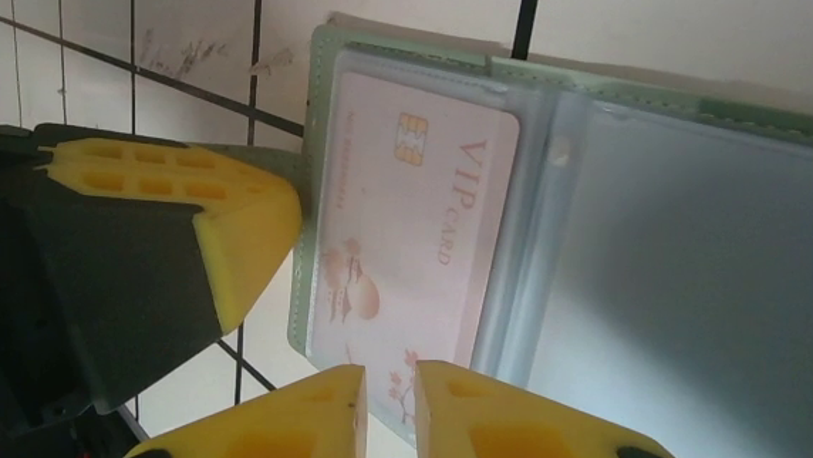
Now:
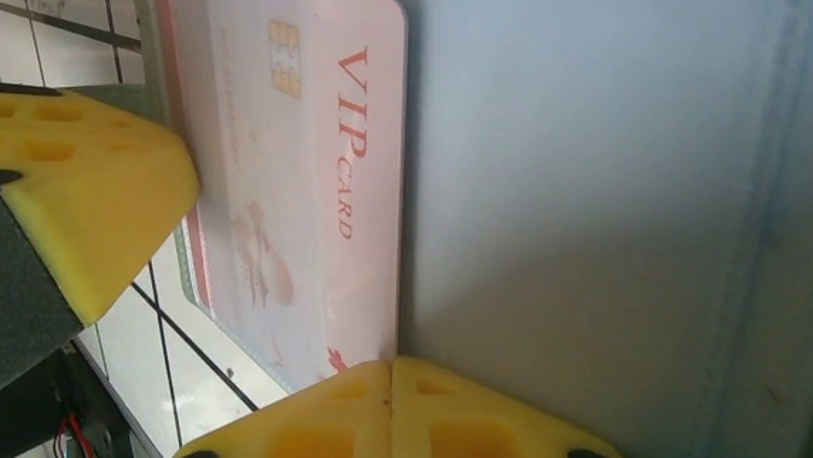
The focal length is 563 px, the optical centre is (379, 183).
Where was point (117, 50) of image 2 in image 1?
[254, 122]
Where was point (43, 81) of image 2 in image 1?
[133, 128]
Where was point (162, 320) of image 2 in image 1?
[242, 369]
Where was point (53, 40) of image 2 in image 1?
[161, 97]
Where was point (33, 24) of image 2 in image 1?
[136, 78]
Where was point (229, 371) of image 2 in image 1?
hidden
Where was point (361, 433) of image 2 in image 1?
on the gripper
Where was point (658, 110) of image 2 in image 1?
out of view
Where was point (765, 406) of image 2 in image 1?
out of view
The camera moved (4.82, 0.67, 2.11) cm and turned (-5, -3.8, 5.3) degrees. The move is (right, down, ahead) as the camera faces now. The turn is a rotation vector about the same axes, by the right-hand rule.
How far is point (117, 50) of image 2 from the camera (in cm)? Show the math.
Same point in image 1: (254, 122)
Lens distortion: small
Corrected for the turn = (254, 122) rotated by (5, 3.8, -5.3) degrees = (284, 83)
Shift in x = 284 - 117 = 167 px
Pixels from centre = 284 - 379 = -95 px
Depth = (focal length * move right - pixels from centre * move ahead) / shift = (563 * 4.82 - (-95) * 2.11) / 167 = (2713.66 - (-200.45)) / 167 = 2914.11 / 167 = 17.4 cm
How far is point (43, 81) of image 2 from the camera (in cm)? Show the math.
Same point in image 1: (133, 128)
Lens distortion: small
Corrected for the turn = (133, 128) rotated by (5, 3.8, -5.3) degrees = (168, 101)
Shift in x = 168 - 43 = 125 px
Pixels from centre = 168 - 379 = -211 px
Depth = (focal length * move right - pixels from centre * move ahead) / shift = (563 * 4.82 - (-211) * 2.11) / 125 = (2713.66 - (-445.21)) / 125 = 3158.87 / 125 = 25.3 cm
